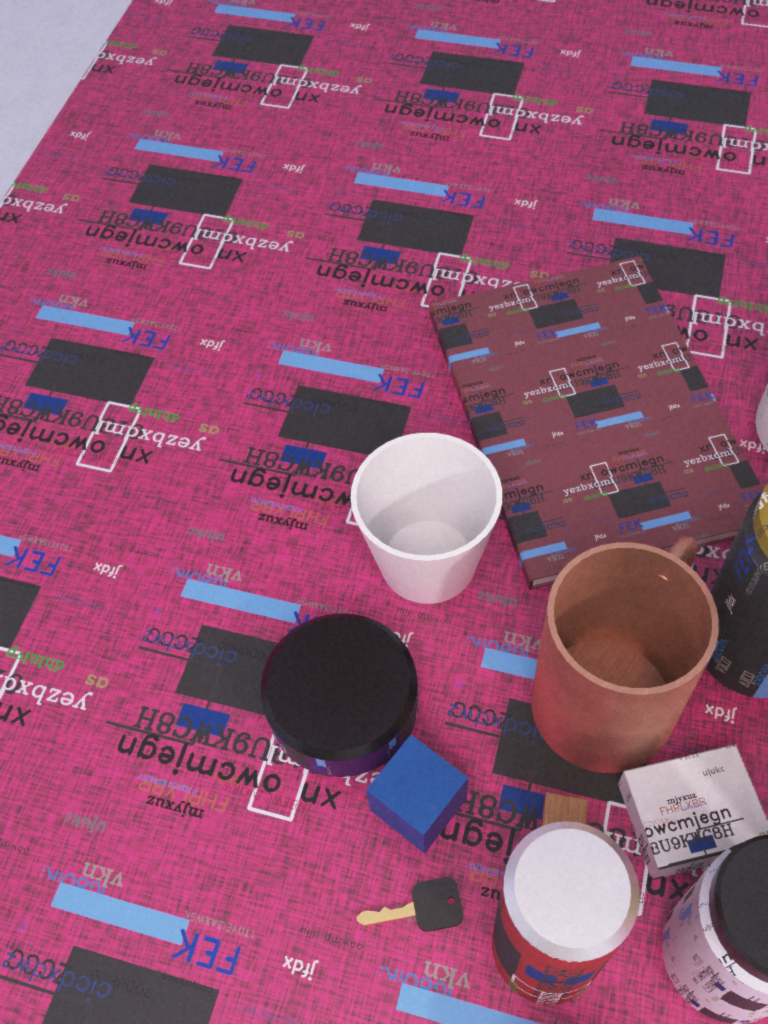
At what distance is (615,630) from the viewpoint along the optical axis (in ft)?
1.955

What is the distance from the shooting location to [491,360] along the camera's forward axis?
0.711 metres

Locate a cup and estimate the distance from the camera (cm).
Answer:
[427,513], 65.3 cm

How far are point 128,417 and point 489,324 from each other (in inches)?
9.95

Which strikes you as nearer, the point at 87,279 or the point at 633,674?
the point at 633,674

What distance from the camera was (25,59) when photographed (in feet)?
6.369

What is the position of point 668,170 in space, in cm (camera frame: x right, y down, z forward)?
(21.8, -26.2, 81.7)

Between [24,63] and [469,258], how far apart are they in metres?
1.499

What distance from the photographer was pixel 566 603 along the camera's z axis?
21.62 inches

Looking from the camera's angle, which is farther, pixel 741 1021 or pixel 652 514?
pixel 652 514

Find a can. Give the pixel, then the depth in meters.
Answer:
(562, 911), 0.411 meters

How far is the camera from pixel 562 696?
0.521 meters

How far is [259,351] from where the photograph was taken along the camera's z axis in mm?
742

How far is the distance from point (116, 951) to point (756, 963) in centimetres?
31.0

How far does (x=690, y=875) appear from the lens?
1.784 ft

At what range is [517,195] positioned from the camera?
2.659 ft

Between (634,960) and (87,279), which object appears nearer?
(634,960)

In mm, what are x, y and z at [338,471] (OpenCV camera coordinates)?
(-29, -26, 685)

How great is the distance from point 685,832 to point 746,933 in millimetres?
113
